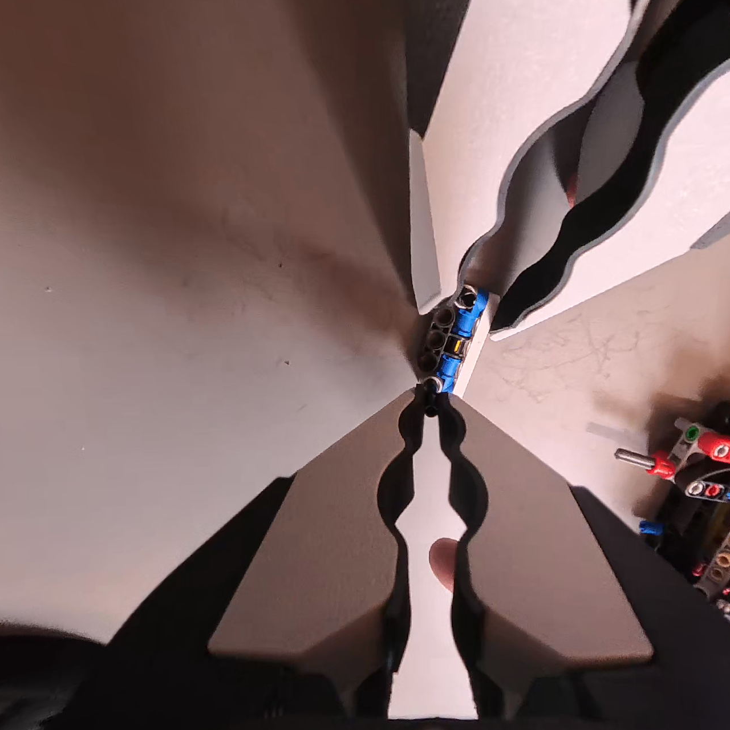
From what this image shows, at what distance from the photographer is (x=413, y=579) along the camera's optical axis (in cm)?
19.0

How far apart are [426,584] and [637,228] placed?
0.527 ft

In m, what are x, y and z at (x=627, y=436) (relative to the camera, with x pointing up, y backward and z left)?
(-0.028, -0.168, -0.106)

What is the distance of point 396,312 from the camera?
0.160 meters

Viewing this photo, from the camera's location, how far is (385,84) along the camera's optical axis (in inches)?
5.65

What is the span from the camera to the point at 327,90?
0.145 m

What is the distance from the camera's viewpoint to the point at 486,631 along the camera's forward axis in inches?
2.47

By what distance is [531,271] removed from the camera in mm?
134

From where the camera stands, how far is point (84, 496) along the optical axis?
18.3 centimetres

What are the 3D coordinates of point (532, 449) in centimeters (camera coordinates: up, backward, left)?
(-3.4, -17.1, -6.8)

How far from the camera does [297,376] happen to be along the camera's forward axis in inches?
6.61

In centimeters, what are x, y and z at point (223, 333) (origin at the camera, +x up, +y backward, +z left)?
(0.8, -16.5, 4.4)

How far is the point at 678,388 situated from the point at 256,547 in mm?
164

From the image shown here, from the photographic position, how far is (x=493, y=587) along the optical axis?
0.216 ft

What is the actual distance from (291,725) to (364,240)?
13.3cm
